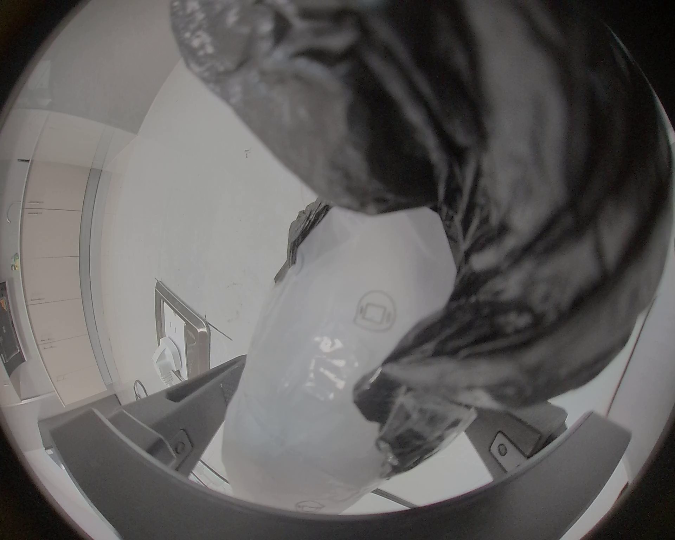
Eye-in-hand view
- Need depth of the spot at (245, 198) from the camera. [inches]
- 5.4 inches.
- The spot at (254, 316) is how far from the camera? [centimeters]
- 13.8 centimeters.
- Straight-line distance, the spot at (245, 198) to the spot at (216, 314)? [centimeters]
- 11.2 centimeters.
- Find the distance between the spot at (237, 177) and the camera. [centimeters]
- 13.8 centimeters.
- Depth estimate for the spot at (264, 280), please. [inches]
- 5.3 inches.
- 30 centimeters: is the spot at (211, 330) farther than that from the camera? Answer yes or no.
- No.
